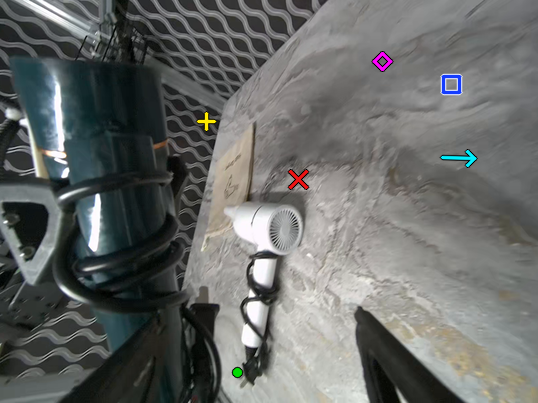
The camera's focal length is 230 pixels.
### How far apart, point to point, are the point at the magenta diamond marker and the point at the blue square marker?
0.104 m

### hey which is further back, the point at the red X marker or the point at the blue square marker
The point at the red X marker

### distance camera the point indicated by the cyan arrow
0.200 m

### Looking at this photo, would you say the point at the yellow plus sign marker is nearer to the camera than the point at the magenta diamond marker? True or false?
False

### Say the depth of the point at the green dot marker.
0.388 m

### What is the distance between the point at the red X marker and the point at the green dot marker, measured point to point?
0.324 m

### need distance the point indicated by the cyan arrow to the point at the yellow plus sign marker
0.830 m

